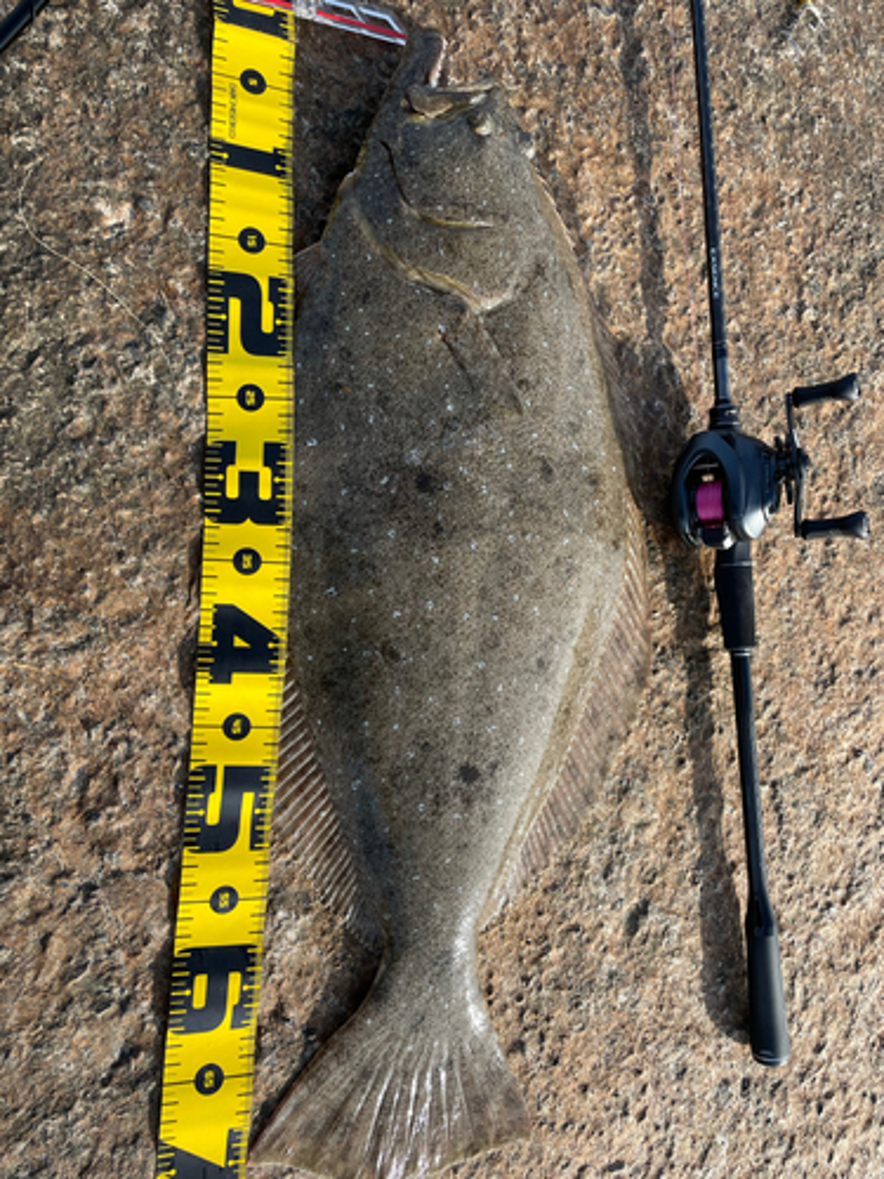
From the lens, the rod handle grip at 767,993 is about 675mm away.
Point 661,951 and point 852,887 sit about 165mm from each other.
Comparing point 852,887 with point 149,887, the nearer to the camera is point 149,887.
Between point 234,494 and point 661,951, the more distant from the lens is point 661,951.
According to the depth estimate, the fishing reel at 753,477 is 643mm from the camera.
